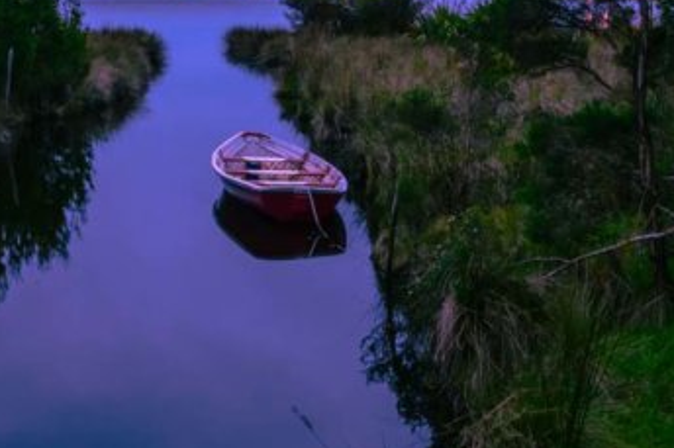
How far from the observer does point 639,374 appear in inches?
358

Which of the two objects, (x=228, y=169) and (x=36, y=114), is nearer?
(x=228, y=169)

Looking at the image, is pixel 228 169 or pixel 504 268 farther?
pixel 228 169

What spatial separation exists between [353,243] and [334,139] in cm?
994

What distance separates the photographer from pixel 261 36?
2498 inches

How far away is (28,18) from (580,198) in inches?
891

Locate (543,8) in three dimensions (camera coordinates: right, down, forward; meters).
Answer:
(2.11, -2.23, 10.67)

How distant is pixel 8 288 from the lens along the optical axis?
16.1m

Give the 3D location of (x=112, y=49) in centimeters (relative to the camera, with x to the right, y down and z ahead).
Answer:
(-1017, -793, 4473)

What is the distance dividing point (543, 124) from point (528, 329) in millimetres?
2447

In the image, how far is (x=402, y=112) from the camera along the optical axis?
19231mm

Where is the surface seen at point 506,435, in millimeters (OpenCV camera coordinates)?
(1243, 1567, 7569)

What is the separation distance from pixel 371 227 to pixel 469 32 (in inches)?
321

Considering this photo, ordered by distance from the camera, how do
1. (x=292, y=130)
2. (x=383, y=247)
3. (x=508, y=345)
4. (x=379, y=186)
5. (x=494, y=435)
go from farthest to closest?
(x=292, y=130) > (x=379, y=186) > (x=383, y=247) > (x=508, y=345) > (x=494, y=435)

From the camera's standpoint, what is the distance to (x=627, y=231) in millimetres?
11960

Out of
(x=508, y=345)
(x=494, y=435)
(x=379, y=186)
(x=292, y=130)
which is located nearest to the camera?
(x=494, y=435)

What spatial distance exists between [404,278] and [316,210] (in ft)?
14.6

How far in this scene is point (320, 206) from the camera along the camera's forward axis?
62.5ft

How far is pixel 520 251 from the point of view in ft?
41.1

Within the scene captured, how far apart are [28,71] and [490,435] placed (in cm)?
2727

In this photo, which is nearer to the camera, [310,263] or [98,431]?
[98,431]

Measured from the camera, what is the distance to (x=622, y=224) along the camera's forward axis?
1221cm

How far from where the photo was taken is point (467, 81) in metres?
19.1
